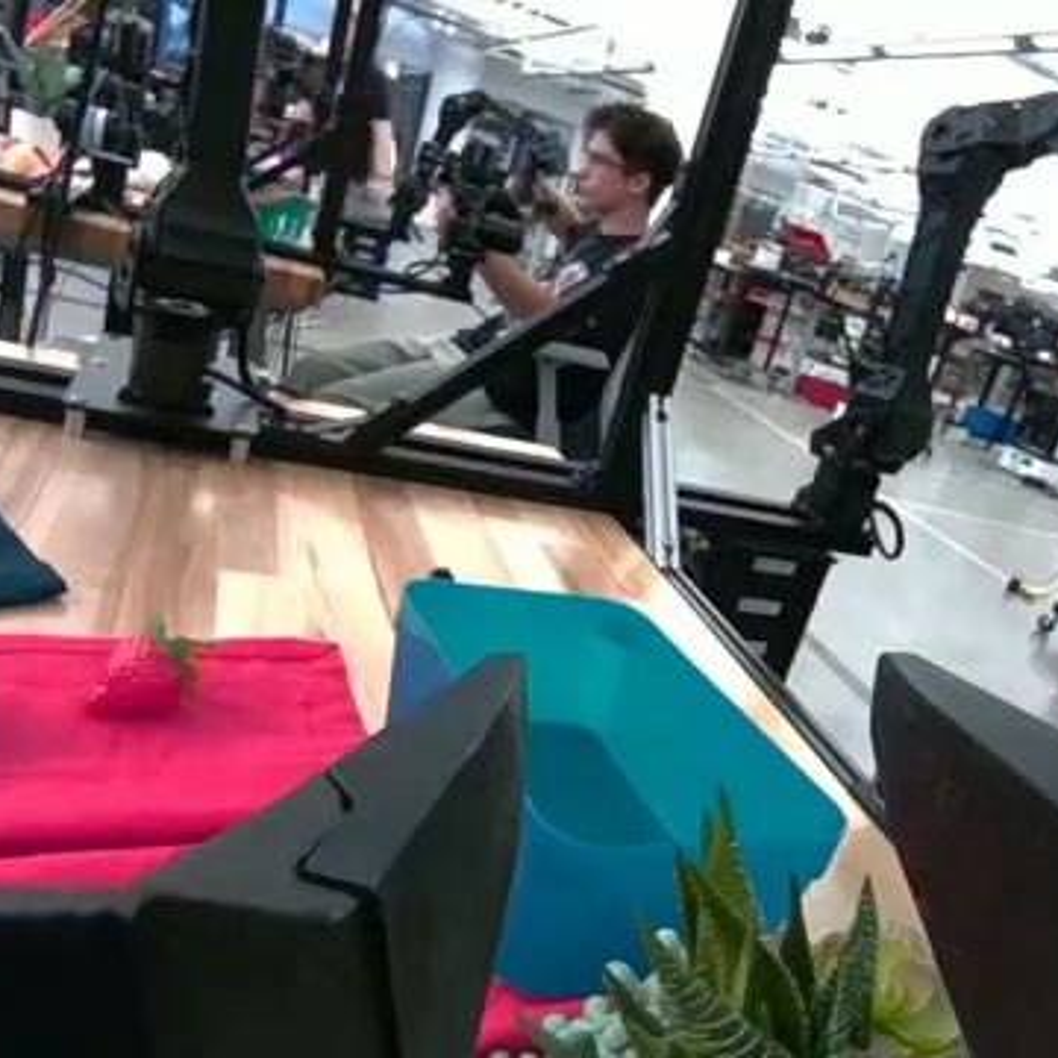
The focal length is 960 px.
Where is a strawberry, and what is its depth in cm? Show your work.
Pixel: (145, 686)
Edges: (129, 716), (170, 634)
Size in pixels = sqrt((170 - 129)**2 + (716 - 634)**2) = 92 px
Physical size ~ 3.6 cm
Distance = focal length * physical size / size in pixels = 960 * 3.6 / 92 = 37.6 cm
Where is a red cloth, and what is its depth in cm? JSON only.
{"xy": [42, 794], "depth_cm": 32.7}
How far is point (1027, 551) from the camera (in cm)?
466.7
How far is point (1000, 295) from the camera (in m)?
4.432
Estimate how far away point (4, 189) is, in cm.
170.2
